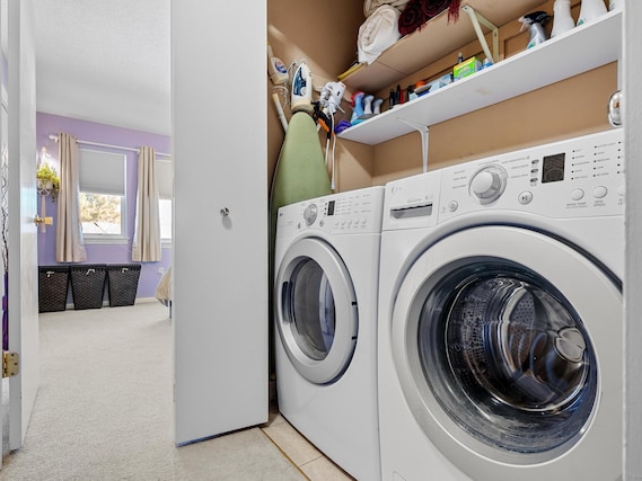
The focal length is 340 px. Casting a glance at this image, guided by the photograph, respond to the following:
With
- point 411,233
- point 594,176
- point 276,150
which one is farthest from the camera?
point 276,150

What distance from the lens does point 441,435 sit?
0.75m

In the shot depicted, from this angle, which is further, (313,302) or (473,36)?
(473,36)

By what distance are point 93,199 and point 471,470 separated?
5.50m

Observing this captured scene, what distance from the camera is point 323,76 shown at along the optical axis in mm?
2061

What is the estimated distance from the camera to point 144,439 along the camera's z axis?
1.32 metres

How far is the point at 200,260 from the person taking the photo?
1.31 metres

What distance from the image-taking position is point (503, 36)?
1.53 m

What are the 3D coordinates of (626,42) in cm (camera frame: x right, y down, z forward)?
(25, -16, 27)

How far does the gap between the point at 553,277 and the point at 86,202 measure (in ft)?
18.3

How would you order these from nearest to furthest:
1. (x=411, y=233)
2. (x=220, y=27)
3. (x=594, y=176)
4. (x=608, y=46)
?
(x=594, y=176)
(x=411, y=233)
(x=608, y=46)
(x=220, y=27)

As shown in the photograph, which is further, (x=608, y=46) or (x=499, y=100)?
(x=499, y=100)

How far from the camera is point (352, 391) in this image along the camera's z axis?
104 cm

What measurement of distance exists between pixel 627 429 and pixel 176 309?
1.27 meters

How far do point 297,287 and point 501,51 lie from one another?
142 cm

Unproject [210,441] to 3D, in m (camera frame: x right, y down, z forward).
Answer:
(-0.43, 0.78, 1.31)

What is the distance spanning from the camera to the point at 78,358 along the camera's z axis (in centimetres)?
228

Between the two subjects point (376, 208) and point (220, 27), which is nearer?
point (376, 208)

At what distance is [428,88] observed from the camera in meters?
1.70

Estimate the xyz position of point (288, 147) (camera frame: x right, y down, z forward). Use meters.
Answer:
(-0.16, -0.47, 1.69)

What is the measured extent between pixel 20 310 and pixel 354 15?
243cm

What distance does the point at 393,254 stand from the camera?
91 centimetres

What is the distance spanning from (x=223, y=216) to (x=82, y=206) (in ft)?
14.5
